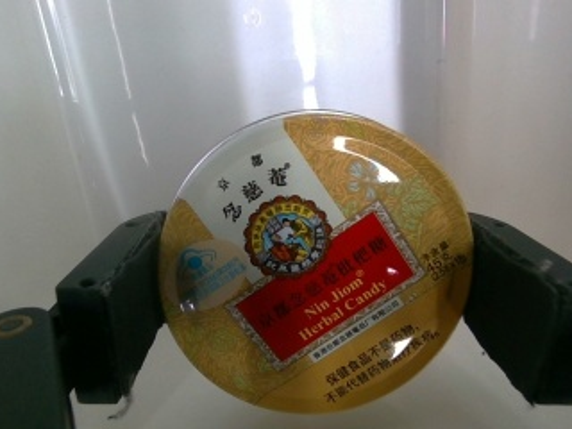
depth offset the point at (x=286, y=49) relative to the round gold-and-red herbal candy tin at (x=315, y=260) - 7.0 cm
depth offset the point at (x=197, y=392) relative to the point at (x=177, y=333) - 10.8 cm
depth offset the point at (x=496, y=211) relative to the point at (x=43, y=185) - 3.4 cm
